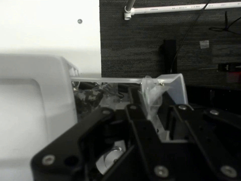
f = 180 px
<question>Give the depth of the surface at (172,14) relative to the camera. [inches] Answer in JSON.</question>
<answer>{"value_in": 45.0}</answer>
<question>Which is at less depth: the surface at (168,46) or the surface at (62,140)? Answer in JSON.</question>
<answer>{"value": "surface at (62,140)"}</answer>
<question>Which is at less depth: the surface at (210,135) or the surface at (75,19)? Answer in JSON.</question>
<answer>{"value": "surface at (210,135)"}</answer>
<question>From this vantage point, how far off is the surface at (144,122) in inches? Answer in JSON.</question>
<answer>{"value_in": 4.0}</answer>
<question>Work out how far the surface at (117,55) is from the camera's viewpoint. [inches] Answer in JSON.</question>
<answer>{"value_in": 44.1}</answer>
